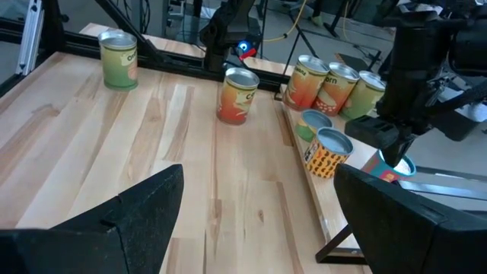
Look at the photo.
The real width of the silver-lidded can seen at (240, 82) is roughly 62 mm.
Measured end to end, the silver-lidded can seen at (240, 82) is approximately 112 mm.
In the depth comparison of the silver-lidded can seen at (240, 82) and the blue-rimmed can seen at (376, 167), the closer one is the blue-rimmed can.
